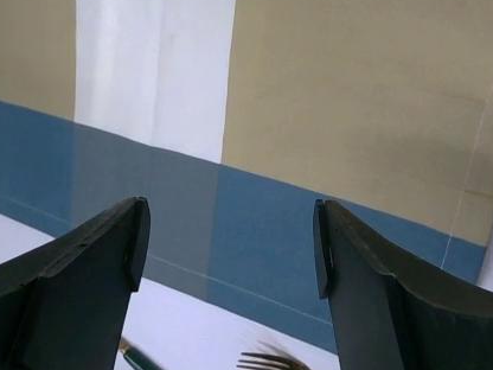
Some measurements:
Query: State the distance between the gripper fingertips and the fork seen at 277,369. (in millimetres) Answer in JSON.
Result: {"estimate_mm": 237}
